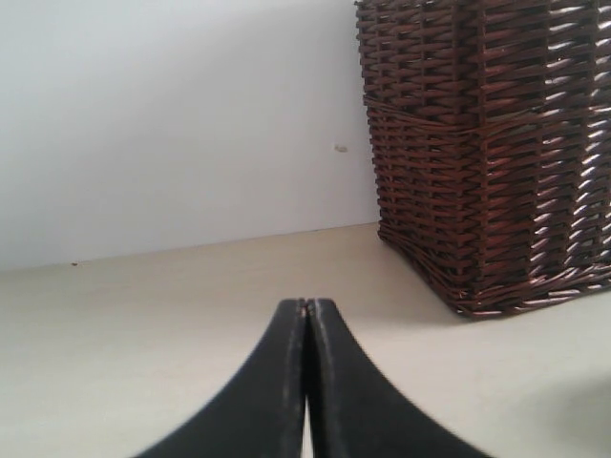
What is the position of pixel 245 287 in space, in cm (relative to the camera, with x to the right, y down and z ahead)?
(-7.2, 9.9, 58.0)

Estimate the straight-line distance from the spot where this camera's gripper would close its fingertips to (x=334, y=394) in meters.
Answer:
0.045

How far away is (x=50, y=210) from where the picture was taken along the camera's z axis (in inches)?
26.29

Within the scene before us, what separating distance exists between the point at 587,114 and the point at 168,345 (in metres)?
0.446

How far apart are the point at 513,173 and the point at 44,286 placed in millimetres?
596

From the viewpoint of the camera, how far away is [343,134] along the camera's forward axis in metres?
0.670

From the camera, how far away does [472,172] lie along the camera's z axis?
16.38 inches

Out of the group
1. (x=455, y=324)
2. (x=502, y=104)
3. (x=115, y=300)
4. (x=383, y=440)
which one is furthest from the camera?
(x=115, y=300)

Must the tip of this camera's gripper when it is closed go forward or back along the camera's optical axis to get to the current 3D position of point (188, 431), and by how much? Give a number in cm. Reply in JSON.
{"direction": "back", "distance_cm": 5.5}

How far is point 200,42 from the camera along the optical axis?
1.993 ft

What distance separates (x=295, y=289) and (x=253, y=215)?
0.581ft

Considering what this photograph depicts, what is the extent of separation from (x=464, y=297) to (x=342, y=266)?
171mm

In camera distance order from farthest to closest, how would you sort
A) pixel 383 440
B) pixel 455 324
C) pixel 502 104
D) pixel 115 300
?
pixel 115 300
pixel 455 324
pixel 502 104
pixel 383 440

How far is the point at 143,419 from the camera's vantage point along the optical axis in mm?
397

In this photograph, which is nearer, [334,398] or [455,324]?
[334,398]

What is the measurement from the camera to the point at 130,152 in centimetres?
64.9

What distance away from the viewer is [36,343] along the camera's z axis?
0.518 meters

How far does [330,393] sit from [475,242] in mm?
402

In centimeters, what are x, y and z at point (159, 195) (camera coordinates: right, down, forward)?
(-20.6, -1.8, 67.6)

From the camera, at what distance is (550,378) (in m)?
0.387

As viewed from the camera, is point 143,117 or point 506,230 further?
point 143,117

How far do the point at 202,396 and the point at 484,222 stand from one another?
296 mm

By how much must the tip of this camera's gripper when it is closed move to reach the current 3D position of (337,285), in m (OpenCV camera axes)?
(0.038, 0.061, 0.438)

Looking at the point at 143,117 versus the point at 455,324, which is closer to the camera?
the point at 455,324

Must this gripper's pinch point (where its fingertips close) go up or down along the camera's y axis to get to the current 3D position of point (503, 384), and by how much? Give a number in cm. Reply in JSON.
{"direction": "down", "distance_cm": 11.2}

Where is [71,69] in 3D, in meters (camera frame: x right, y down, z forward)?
(-0.295, -0.176, 0.603)

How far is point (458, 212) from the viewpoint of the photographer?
440mm
